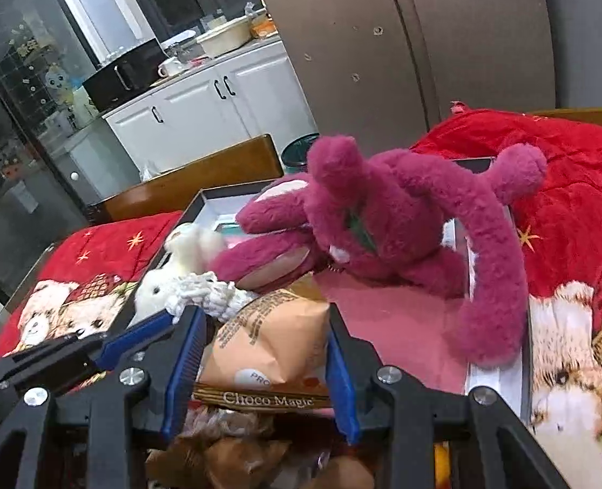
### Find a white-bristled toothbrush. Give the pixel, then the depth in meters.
The camera can't see the white-bristled toothbrush from here.

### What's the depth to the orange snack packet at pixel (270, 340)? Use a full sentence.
The orange snack packet at pixel (270, 340) appears at a camera distance of 0.099 meters.

